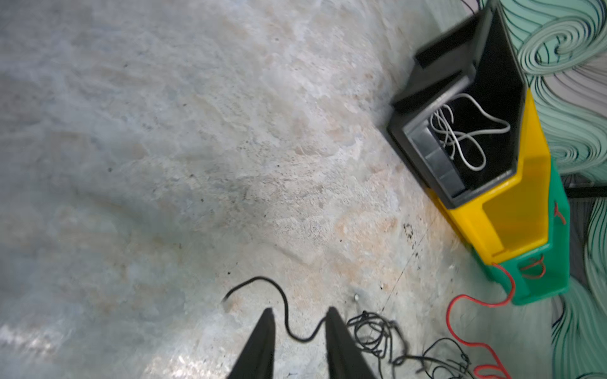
Is it more than 7 in from the camera to the surface at 66,325? Write 1 for yes and 0 for no. 0
i need the depth for the surface at 471,338 Its depth is about 12.0 in.
need distance the surface at 94,302 to the surface at 380,131 Straight line: 10.0 in.
When you look at this picture and think about how far things are from the camera, which would you say is nearer, the surface at 502,213 or the surface at 94,302? I'd say the surface at 94,302.
What's the spatial distance between the surface at 502,213 and the surface at 471,338? I get 6.8 in.
